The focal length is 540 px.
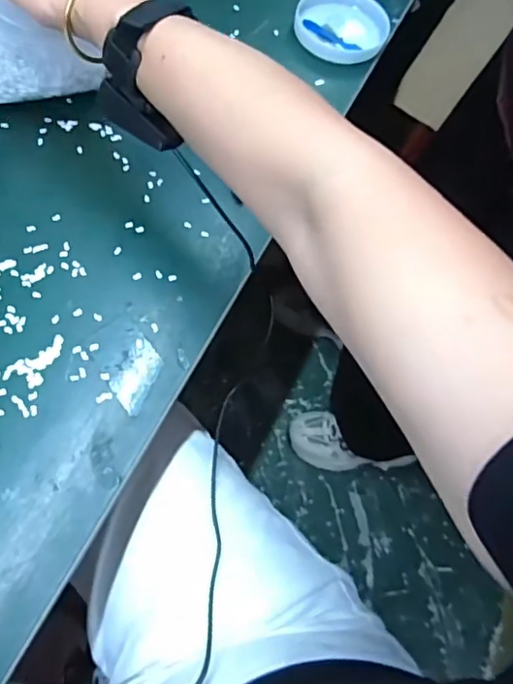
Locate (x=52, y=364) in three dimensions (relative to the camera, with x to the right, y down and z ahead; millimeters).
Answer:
(-157, 17, 406)

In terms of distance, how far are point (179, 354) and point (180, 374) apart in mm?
16

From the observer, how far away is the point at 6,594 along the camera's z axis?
355mm

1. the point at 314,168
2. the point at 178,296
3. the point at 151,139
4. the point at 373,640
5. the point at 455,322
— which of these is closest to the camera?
the point at 455,322

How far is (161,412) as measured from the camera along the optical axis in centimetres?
41.0

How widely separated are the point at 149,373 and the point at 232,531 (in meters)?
0.175

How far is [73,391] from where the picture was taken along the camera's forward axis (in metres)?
0.403

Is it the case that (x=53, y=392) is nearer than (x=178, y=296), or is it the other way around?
(x=53, y=392)

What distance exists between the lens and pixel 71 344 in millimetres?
412

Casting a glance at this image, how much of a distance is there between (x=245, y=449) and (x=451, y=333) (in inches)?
39.47

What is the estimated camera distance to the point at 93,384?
40.7cm

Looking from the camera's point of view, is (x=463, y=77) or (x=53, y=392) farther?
(x=463, y=77)

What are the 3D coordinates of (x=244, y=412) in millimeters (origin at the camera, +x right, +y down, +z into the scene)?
(-32, 142, 1201)

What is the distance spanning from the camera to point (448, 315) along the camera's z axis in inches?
8.56

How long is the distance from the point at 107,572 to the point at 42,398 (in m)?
0.175

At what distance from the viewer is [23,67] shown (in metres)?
0.435

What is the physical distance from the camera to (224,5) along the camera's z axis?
56.2 centimetres

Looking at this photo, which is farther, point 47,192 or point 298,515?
point 298,515

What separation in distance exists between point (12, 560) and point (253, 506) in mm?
231

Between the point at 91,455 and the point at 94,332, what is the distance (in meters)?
0.092

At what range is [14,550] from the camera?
1.199 feet

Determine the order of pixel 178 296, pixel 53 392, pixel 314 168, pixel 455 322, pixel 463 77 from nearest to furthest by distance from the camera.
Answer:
pixel 455 322, pixel 314 168, pixel 53 392, pixel 178 296, pixel 463 77

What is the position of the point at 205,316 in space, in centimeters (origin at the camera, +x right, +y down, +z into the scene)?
(-4.3, -2.3, 44.3)
